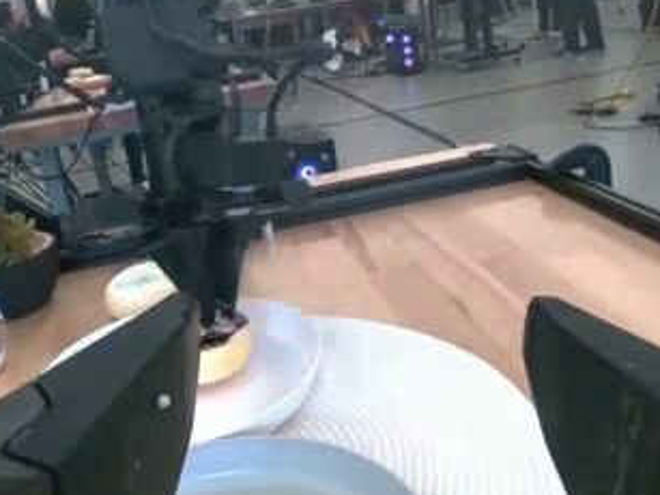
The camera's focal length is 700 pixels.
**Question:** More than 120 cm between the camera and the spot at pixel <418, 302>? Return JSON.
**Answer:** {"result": false}

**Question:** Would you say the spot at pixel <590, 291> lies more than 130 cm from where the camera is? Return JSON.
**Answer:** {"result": false}

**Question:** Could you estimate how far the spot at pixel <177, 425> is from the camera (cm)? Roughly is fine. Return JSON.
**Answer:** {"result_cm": 9}

